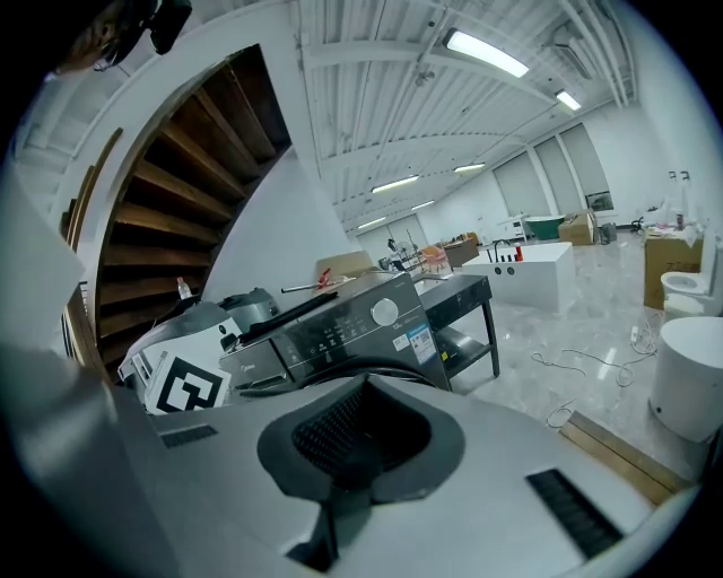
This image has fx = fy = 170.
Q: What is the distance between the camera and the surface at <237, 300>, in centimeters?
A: 115.7 centimeters
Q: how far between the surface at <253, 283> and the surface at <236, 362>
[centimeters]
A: 160.7 centimeters
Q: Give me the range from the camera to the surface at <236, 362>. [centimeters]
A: 38.1 centimeters
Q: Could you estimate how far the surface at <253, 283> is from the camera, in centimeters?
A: 169.7 centimeters
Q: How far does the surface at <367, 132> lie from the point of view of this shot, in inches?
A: 77.4 inches
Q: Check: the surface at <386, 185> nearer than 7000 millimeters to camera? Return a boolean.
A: True
